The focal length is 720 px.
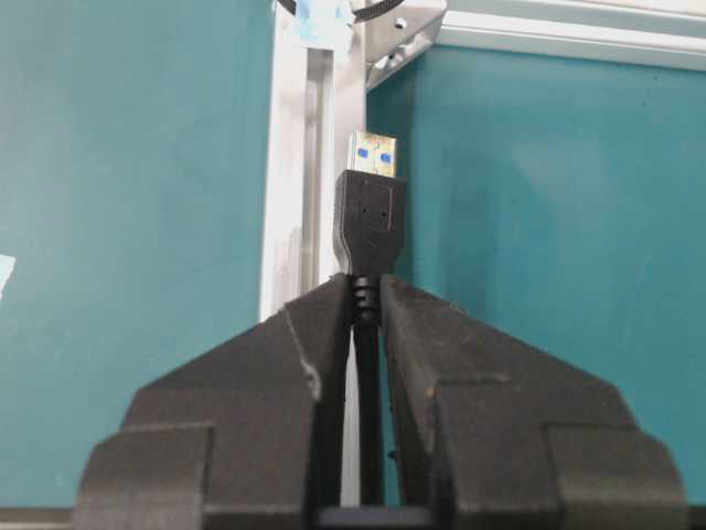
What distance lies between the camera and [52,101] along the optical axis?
23.5 cm

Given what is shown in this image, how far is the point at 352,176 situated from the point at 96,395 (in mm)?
100

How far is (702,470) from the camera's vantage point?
0.223 metres

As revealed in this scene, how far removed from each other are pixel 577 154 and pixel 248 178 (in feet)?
0.387

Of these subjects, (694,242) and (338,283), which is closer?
(338,283)

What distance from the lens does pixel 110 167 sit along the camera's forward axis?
0.753ft

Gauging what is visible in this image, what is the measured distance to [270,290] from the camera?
195 mm

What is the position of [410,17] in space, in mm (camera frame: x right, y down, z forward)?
(21, -86, 238)

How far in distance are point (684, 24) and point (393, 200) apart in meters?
0.156

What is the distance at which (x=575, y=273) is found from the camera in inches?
9.49

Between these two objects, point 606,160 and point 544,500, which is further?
point 606,160

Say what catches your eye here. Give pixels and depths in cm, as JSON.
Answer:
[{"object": "plug", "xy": [372, 215], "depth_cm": 16.6}]

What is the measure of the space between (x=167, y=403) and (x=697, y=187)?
0.238 m

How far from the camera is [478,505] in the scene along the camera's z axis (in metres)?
0.066

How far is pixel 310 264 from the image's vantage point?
0.202 meters

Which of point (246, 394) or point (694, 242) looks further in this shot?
point (694, 242)

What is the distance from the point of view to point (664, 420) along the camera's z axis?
0.227 metres

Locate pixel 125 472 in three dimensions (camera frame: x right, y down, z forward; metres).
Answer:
(-0.022, 0.019, 0.069)
